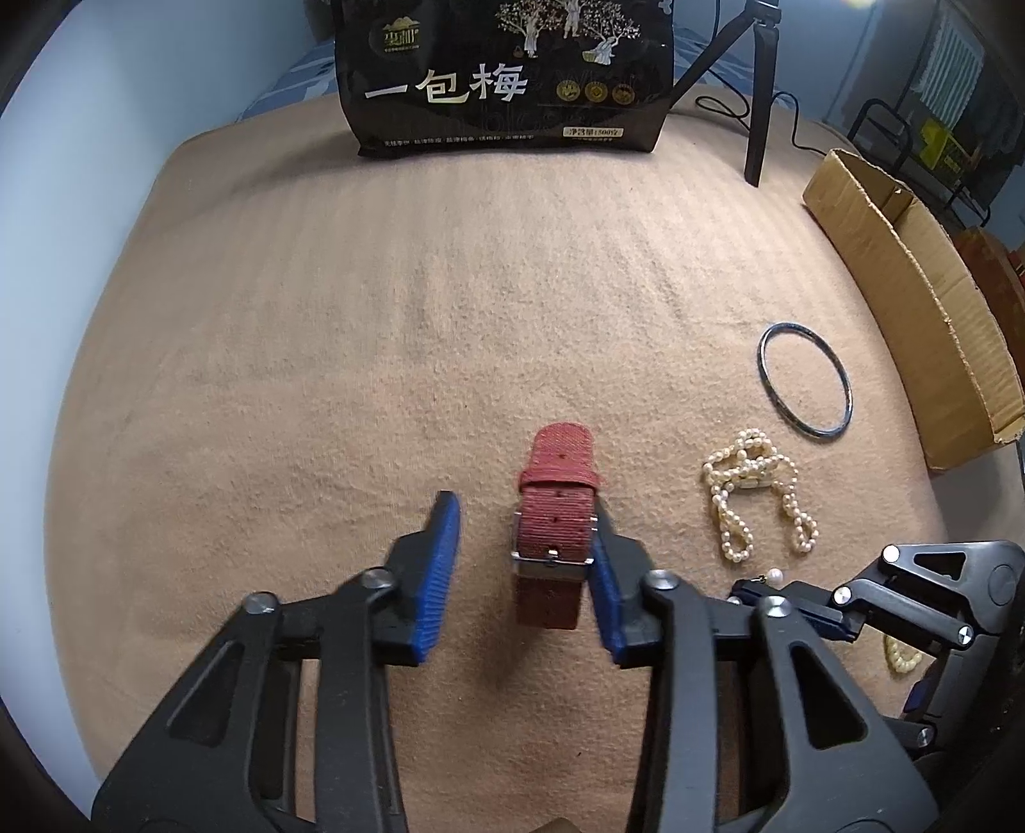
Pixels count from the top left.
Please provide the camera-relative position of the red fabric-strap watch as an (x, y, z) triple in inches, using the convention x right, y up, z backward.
(0.4, -1.3, -3.9)
